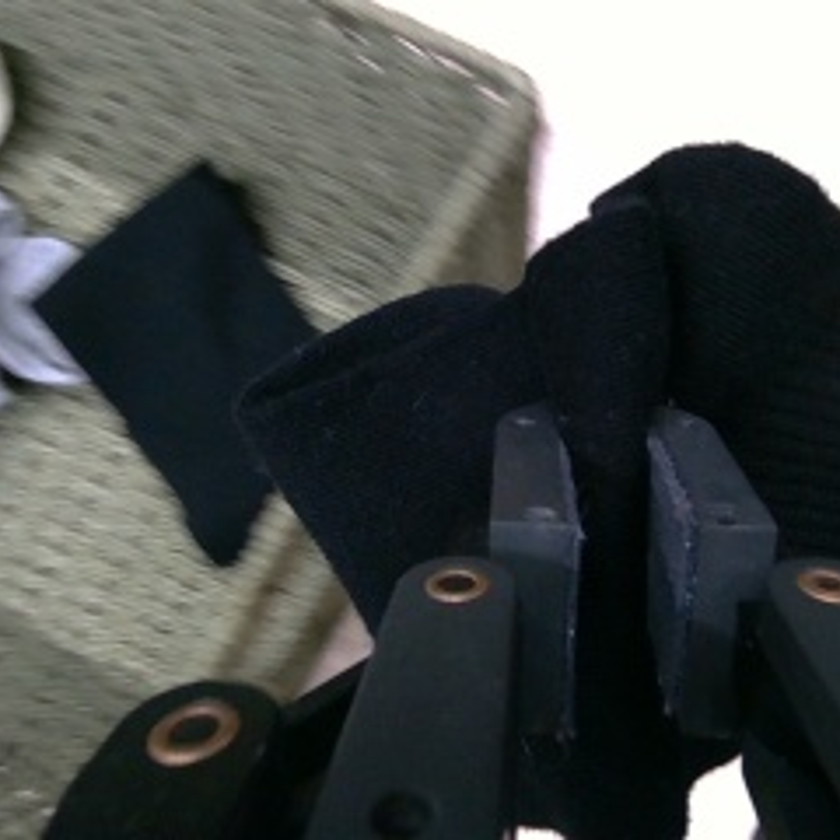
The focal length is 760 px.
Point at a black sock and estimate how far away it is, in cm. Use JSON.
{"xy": [187, 351], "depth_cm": 27.6}
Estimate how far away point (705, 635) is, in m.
0.079
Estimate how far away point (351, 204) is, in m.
0.304
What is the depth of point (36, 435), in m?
0.292
